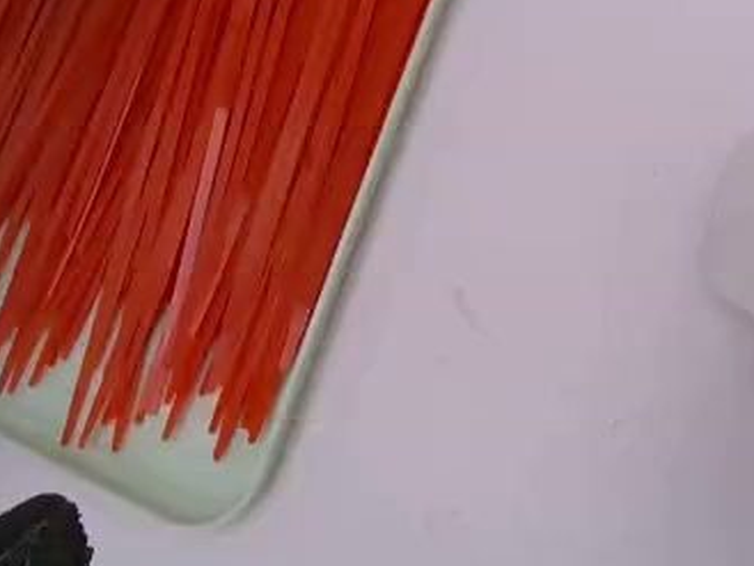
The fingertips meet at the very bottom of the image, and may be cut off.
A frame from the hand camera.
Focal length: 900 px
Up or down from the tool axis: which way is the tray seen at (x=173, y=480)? down
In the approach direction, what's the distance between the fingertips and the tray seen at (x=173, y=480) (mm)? 212 mm
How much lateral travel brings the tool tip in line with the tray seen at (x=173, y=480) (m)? left 0.140 m
